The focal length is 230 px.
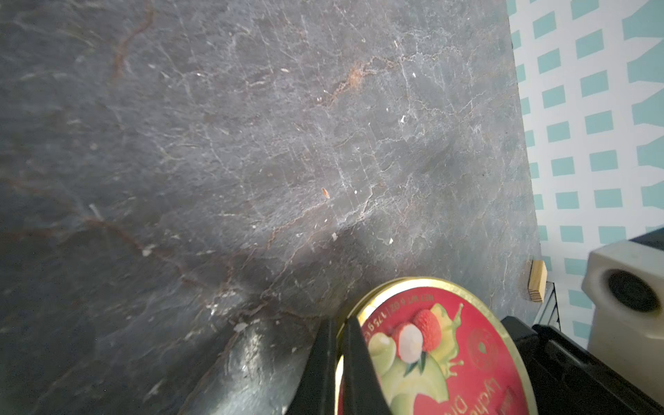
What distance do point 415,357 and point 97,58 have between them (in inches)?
6.67

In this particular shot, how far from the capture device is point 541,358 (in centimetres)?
16.2

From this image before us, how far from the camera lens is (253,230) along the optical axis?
111 mm

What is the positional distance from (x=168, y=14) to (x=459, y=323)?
188 mm

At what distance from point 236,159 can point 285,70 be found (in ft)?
0.185

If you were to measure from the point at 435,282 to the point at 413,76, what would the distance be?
169mm

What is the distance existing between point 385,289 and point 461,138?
21.7cm

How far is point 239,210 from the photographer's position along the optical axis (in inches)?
4.26

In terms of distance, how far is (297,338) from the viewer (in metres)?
0.121

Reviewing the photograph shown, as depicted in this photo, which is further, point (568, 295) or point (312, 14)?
point (568, 295)

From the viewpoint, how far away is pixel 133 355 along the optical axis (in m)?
0.083

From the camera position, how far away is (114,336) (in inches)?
3.15

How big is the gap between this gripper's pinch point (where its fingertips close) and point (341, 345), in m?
0.006

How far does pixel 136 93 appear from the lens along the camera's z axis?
88mm

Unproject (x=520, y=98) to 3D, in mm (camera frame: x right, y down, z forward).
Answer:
(366, -189, 460)

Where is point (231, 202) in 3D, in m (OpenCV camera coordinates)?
(-0.048, 0.001, 0.106)

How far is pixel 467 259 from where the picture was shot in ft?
0.808

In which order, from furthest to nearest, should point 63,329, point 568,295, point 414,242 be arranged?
point 568,295
point 414,242
point 63,329

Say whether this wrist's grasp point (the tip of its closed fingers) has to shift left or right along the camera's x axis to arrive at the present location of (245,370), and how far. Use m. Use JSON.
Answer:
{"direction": "left", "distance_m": 0.041}

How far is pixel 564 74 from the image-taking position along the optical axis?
0.408 meters

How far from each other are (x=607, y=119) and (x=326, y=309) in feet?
1.788

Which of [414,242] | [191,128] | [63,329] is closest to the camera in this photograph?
[63,329]

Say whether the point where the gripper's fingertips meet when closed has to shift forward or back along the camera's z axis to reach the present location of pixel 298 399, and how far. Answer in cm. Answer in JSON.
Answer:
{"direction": "back", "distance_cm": 3.6}

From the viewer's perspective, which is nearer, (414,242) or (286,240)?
(286,240)

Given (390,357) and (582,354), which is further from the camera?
(582,354)

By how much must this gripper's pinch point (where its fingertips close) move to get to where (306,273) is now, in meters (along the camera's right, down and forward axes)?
(-0.015, -0.013, 0.034)

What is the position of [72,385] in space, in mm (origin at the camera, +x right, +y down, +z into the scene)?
(-84, 55, 74)
